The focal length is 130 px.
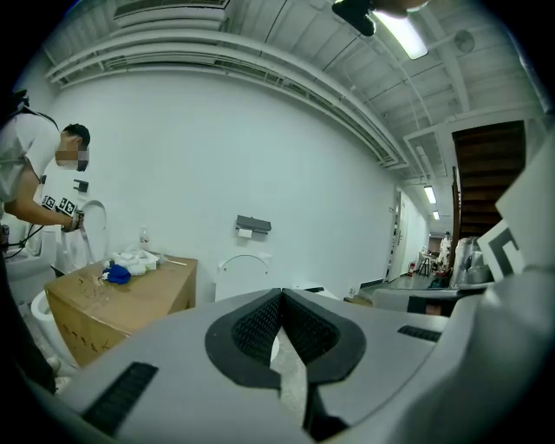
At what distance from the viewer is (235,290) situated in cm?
78.4

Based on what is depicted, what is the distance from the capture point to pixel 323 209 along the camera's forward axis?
1.418 meters

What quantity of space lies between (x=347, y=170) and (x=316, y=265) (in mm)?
1299

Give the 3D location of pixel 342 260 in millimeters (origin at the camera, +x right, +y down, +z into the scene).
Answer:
(819, 493, 1575)

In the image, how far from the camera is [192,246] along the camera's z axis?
0.946 meters

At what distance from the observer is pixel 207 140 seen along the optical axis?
937mm

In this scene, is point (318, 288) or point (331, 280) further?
point (331, 280)

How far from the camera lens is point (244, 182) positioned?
1.084 metres

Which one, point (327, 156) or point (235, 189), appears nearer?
point (235, 189)

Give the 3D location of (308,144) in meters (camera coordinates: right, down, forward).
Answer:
(0.327, -0.881, 1.323)

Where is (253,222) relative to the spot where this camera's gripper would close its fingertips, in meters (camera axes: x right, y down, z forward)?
(-0.220, -0.056, 0.969)

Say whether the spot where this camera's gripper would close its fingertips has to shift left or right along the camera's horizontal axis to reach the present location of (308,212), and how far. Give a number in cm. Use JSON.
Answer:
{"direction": "right", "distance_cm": 29.5}

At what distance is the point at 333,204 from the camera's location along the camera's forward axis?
1476 millimetres

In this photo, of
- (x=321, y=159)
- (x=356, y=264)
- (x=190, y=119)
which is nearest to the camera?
(x=190, y=119)

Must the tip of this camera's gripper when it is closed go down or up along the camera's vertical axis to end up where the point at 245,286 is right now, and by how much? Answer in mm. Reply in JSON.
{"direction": "down", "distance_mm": 375}

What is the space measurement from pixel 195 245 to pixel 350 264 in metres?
1.860

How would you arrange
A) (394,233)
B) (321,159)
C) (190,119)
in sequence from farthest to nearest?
1. (394,233)
2. (321,159)
3. (190,119)

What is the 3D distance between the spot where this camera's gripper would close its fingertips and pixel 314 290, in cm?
123.3

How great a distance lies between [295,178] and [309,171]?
7.92 inches

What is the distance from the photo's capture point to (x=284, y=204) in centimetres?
123.4

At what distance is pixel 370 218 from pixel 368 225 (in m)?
0.134

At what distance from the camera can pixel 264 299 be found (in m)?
0.087

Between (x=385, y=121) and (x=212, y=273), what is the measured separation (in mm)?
2928

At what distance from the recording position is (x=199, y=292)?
96.0cm

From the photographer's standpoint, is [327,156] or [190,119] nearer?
[190,119]

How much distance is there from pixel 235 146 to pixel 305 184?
769mm

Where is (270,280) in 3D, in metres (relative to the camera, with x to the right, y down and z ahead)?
(-0.057, 0.409, 0.881)
